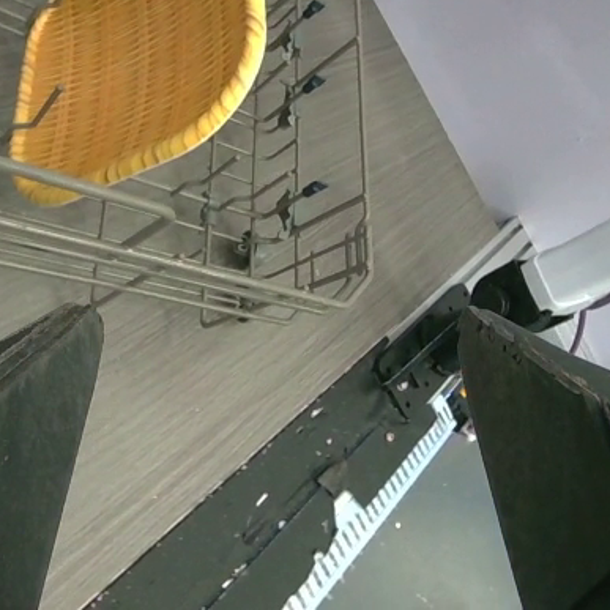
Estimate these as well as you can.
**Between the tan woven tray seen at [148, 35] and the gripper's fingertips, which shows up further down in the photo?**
The gripper's fingertips.

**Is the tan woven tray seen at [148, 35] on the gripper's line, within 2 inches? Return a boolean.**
False

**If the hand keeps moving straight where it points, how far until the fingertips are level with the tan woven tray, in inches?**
11.0 inches.

